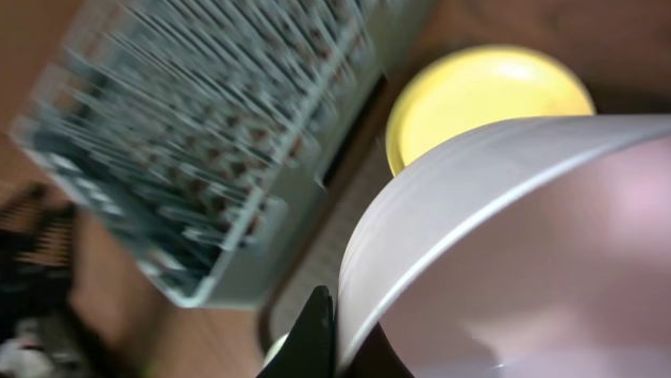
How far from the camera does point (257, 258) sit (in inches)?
14.00

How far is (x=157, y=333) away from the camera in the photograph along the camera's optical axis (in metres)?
0.451

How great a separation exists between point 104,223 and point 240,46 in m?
0.303

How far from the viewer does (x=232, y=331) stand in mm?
408

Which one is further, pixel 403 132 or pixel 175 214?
pixel 175 214

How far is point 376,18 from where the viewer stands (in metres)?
0.350

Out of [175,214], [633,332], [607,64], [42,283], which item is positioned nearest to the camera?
[633,332]

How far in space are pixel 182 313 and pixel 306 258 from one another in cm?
19.3

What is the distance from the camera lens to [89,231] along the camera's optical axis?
1.839 feet

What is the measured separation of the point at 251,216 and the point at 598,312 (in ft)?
0.877

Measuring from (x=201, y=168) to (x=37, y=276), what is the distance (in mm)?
222

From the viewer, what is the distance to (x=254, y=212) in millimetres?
325

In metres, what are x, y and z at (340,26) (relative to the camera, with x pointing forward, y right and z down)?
(0.452, 0.007, -0.214)

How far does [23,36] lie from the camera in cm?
63.8

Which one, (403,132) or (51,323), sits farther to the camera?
(51,323)

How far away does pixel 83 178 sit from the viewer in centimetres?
49.3

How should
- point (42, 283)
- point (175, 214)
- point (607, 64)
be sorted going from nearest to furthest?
point (42, 283)
point (607, 64)
point (175, 214)

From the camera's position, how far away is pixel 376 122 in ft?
1.309

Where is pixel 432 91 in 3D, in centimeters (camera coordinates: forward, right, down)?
(37.7, 10.6, -10.7)

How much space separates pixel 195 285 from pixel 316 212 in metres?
0.150

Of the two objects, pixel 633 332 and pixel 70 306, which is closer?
pixel 633 332

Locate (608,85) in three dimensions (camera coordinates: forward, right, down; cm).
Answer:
(32.0, 25.4, -9.6)

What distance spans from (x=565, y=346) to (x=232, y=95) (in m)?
0.470
